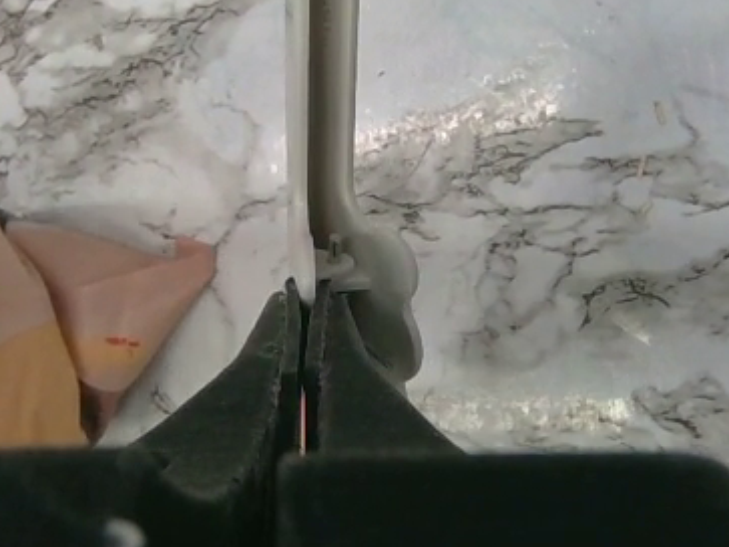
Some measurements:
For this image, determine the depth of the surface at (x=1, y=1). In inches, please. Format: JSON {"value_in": 13.6}
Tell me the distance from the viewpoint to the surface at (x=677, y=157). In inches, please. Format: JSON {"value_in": 8.8}
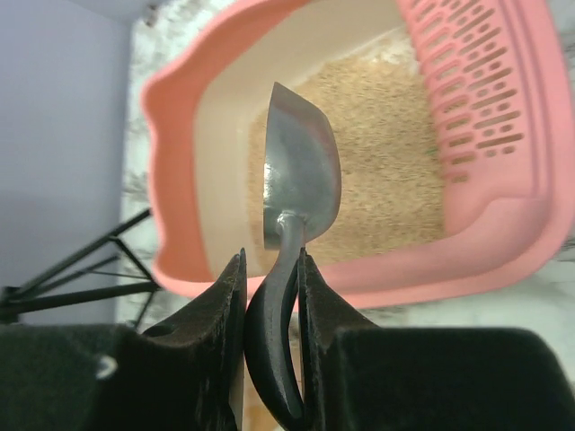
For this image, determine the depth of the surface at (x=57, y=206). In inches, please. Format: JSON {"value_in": 27.5}
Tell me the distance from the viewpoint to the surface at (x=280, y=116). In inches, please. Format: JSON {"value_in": 7.1}
